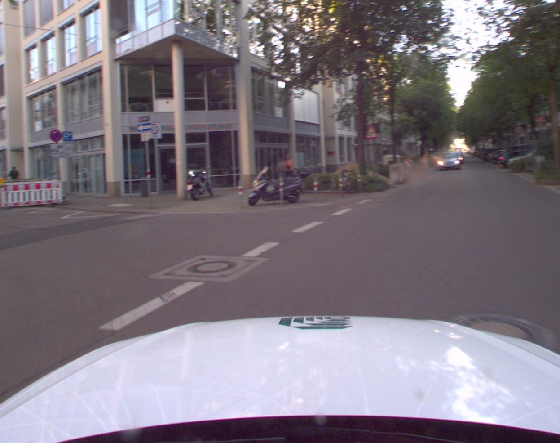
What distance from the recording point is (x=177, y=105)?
59.5 feet

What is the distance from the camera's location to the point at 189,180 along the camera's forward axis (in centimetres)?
1787

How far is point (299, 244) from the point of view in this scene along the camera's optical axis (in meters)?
7.81

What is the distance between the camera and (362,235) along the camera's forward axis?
7.99 metres

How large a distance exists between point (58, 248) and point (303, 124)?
23236mm

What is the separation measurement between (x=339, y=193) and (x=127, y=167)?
34.5ft

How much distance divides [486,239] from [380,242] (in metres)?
1.68

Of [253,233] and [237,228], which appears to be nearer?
[253,233]

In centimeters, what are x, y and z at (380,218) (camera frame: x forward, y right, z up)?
(997, 232, 8)

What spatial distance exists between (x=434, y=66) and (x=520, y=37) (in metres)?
15.4

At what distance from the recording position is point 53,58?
85.2 feet

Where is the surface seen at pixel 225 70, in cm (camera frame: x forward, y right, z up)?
(2447, -311, 859)

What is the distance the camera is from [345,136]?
40.4 m

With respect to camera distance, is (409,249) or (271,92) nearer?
(409,249)

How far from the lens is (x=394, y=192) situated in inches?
687

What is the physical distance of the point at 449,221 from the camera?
894 centimetres

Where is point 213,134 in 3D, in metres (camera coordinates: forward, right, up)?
(21.99, -3.33, 4.40)

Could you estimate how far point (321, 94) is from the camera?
109 ft

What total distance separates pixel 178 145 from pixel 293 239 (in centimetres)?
1528

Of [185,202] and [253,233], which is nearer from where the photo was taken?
[253,233]

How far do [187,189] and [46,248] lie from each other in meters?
9.91

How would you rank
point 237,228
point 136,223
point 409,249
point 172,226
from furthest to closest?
point 136,223, point 172,226, point 237,228, point 409,249

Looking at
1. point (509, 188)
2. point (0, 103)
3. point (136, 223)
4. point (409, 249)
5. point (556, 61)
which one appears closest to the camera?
point (409, 249)
